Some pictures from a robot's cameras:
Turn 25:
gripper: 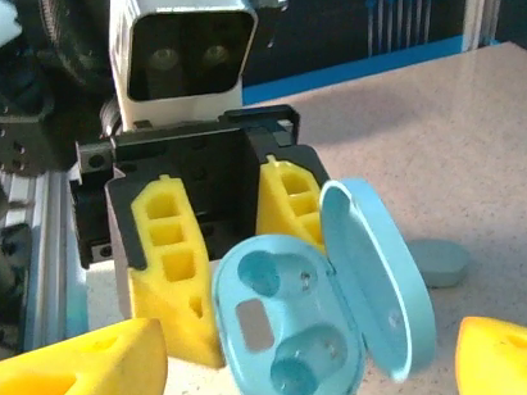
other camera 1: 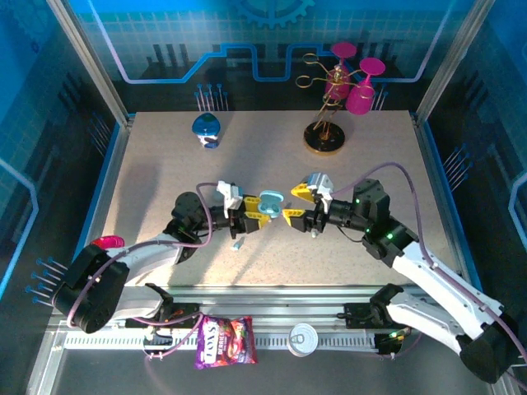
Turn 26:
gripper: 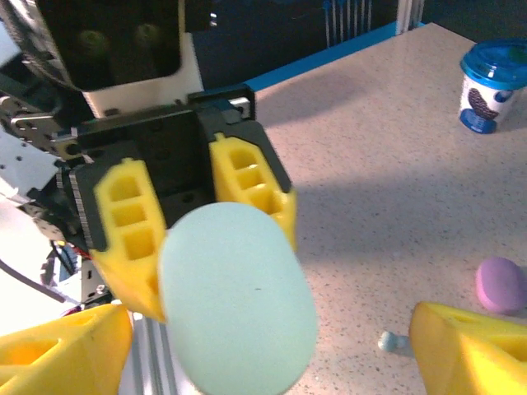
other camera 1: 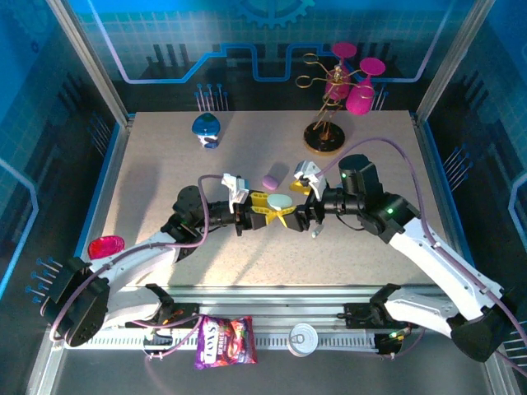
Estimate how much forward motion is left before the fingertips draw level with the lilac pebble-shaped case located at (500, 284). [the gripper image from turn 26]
0.190 meters

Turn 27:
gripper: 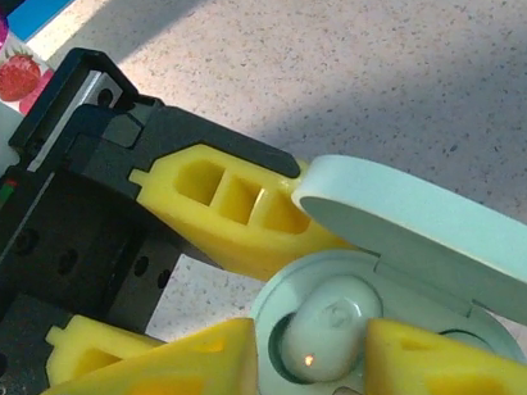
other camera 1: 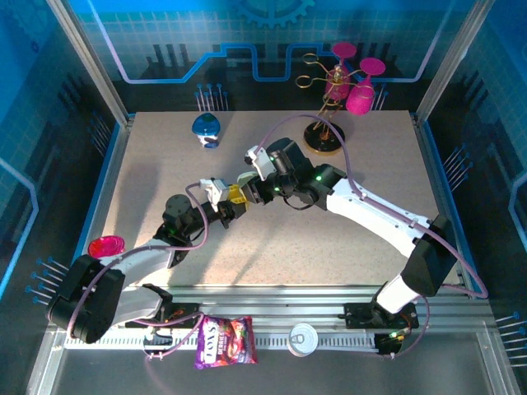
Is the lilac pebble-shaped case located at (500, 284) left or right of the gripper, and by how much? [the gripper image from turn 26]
Right: 0.242 meters

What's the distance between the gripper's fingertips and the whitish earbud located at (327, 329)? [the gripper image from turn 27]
0.006 meters

